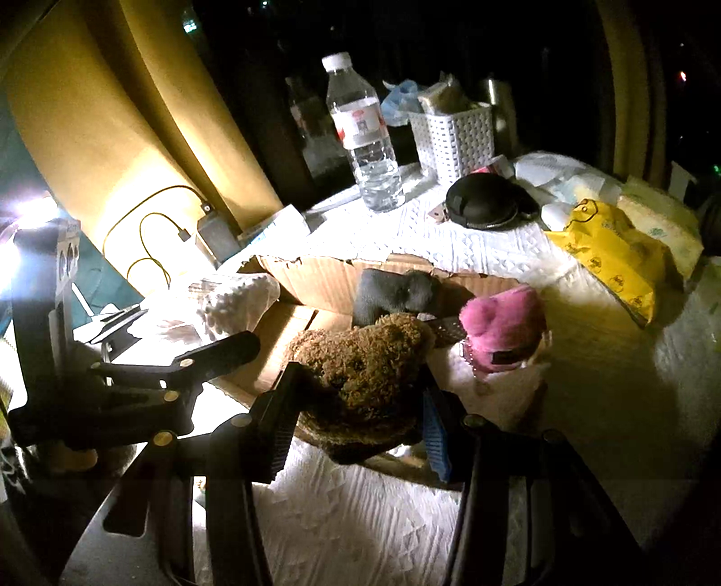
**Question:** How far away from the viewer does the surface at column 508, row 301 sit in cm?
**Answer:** about 13.8 centimetres

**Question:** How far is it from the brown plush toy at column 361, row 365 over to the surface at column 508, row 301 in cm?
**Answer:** about 9.1 centimetres

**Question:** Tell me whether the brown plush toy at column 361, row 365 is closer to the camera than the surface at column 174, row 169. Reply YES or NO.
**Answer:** YES

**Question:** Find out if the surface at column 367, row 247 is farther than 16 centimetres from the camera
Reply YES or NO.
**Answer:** YES

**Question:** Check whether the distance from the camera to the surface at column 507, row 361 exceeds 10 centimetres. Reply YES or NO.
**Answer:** YES

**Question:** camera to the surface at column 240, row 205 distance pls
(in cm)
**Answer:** about 37.5 centimetres

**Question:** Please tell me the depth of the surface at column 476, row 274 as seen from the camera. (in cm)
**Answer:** about 17.3 centimetres

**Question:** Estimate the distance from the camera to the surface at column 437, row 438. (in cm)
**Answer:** about 7.3 centimetres

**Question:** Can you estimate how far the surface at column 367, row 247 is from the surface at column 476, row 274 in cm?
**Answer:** about 17.9 centimetres

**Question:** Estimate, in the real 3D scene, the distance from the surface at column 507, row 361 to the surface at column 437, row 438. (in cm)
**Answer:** about 10.3 centimetres

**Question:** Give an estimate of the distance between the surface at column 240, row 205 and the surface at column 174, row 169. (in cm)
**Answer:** about 12.0 centimetres

